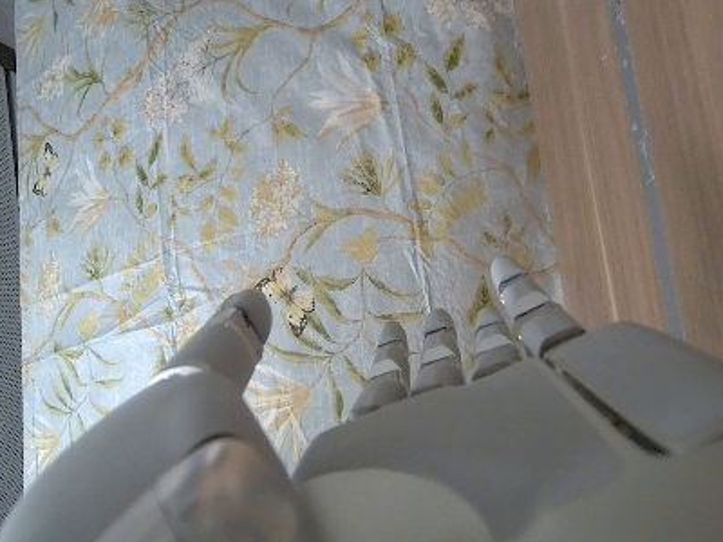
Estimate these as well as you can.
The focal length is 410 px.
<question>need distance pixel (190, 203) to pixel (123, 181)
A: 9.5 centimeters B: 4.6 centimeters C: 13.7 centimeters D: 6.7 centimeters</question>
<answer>C</answer>
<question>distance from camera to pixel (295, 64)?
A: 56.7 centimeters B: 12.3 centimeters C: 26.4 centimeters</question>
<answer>A</answer>
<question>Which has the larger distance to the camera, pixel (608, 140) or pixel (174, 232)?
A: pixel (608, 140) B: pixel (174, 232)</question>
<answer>B</answer>
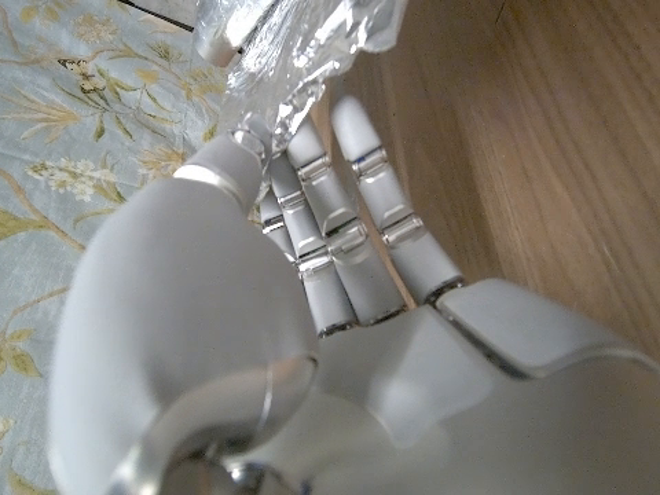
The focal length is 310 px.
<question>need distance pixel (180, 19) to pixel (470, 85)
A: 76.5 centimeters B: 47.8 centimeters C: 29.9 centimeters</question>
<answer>A</answer>
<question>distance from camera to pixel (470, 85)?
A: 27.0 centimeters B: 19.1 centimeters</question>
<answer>A</answer>
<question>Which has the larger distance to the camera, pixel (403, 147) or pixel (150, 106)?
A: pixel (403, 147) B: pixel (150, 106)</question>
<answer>B</answer>
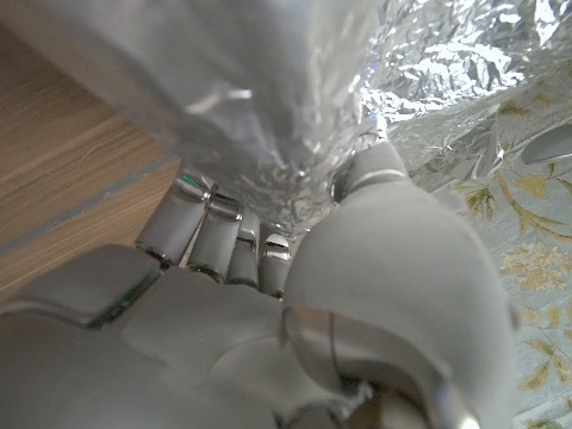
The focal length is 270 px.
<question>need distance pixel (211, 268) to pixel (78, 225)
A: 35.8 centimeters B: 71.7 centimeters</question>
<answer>A</answer>
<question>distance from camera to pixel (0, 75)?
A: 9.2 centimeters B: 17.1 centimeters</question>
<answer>B</answer>
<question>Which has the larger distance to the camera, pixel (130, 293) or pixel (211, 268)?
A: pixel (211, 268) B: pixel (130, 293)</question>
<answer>A</answer>
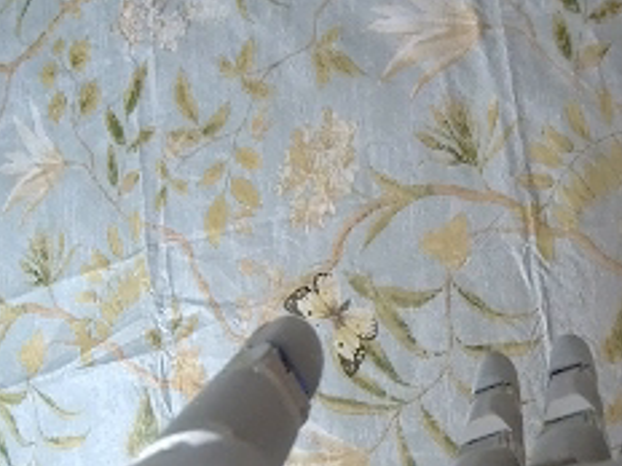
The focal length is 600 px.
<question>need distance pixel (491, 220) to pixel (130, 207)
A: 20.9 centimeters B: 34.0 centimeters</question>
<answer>B</answer>
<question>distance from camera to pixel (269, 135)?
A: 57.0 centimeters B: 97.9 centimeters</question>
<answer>A</answer>
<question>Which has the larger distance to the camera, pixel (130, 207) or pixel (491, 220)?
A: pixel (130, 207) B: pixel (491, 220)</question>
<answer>A</answer>
